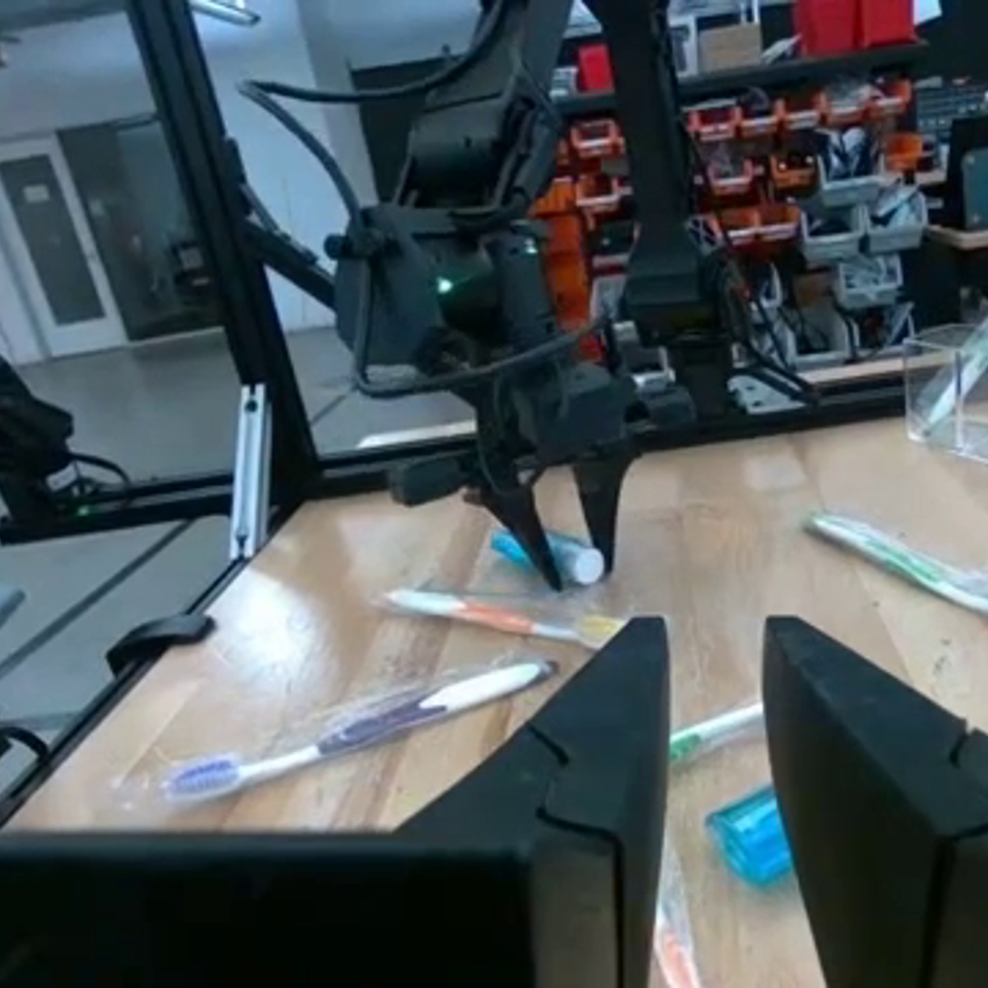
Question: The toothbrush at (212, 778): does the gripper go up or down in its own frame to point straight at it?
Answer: Down.

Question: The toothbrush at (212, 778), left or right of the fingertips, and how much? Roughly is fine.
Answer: 20 centimetres to the left.

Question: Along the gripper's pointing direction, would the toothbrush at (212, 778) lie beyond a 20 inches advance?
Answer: No.

